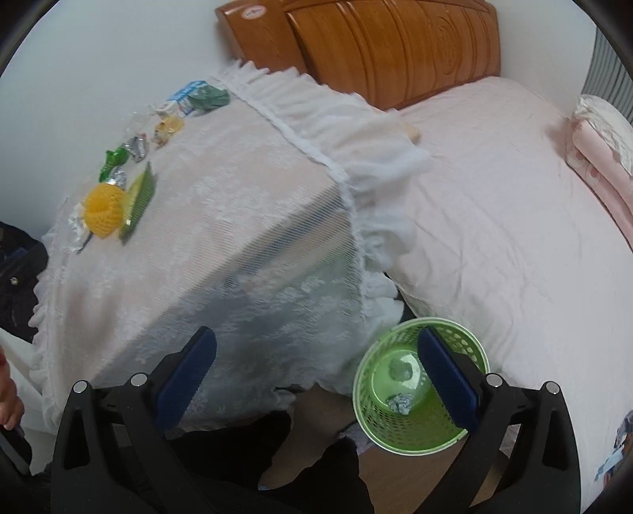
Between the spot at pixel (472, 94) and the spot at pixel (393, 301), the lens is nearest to the spot at pixel (393, 301).
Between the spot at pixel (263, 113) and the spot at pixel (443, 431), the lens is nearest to the spot at pixel (263, 113).
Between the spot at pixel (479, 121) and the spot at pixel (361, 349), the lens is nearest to the spot at pixel (361, 349).
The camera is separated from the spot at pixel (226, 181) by 9.3 inches.
